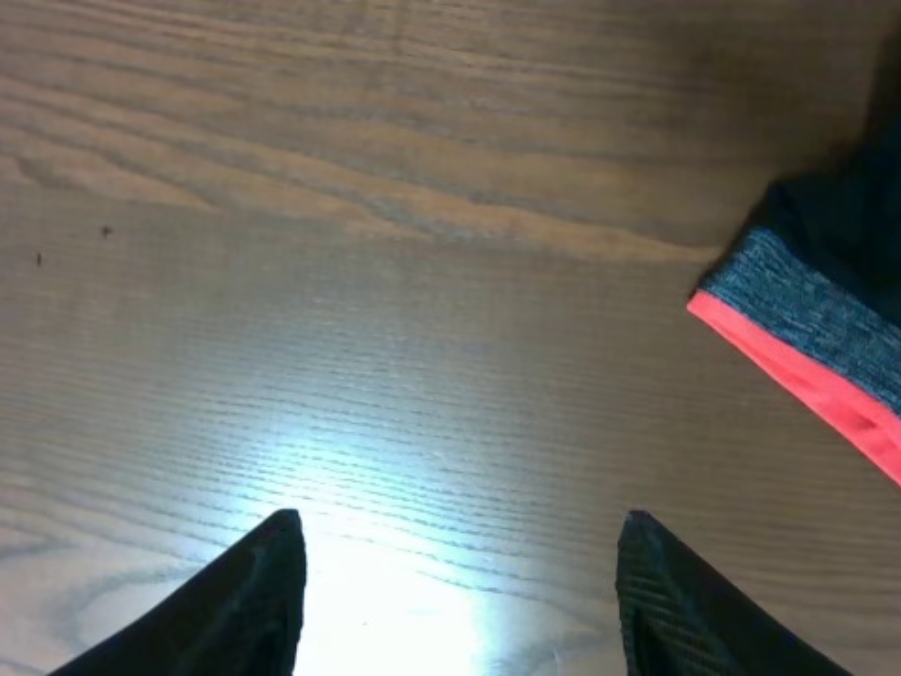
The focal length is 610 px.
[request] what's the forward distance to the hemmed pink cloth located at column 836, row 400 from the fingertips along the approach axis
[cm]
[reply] around 16.7 cm
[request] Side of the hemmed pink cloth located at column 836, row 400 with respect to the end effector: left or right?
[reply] right
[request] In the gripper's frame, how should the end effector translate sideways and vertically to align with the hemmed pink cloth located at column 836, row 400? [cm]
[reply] right: 16.9 cm, down: 7.0 cm
